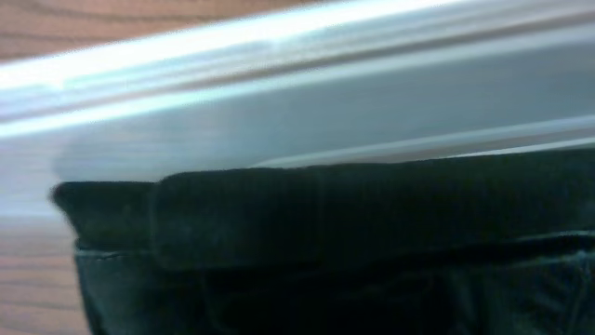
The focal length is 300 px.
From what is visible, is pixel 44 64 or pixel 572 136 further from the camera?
pixel 44 64

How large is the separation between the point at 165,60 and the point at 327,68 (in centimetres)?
9.4

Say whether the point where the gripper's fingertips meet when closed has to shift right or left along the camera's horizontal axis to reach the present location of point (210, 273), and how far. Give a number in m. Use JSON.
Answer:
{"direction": "left", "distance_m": 0.048}

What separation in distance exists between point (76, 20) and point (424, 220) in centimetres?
24.1

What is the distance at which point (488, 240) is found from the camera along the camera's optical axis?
6.39 inches

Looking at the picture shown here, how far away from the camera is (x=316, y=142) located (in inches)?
6.41

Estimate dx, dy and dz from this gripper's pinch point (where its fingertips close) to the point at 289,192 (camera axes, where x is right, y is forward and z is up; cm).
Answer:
(-0.4, 6.5, 2.1)

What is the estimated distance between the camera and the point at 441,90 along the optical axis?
15.6 centimetres

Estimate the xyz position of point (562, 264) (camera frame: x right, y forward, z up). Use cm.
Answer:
(14.6, 16.6, -5.4)

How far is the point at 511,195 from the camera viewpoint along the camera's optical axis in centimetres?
15.5

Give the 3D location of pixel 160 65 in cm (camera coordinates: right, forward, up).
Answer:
(-8.1, 17.5, 6.0)

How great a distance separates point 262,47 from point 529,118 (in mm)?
145

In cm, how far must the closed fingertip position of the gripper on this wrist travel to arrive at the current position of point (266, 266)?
7.5

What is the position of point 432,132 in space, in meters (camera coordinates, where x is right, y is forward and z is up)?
(0.069, 0.157, 0.018)

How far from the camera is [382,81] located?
0.518 feet

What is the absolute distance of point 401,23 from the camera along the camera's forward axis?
0.160 m

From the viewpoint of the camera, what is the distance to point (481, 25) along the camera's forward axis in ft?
0.511

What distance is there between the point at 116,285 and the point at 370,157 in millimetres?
158

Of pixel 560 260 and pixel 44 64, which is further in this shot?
pixel 44 64

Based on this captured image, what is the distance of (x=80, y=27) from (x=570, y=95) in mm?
281

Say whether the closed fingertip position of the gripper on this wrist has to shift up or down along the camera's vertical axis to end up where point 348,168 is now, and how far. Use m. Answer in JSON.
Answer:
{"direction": "up", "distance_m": 0.033}

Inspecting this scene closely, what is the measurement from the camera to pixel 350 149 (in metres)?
0.161

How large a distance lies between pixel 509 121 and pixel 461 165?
32 millimetres

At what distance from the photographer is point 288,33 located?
16.7 cm
